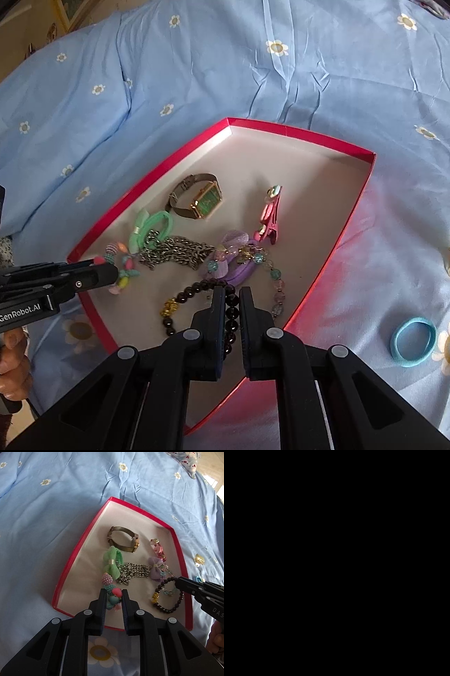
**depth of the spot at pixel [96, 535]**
About 7.3 inches

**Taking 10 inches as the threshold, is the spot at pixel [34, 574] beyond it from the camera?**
No

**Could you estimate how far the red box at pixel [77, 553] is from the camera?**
About 5.3 inches

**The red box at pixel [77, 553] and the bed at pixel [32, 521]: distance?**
About 6.6 inches

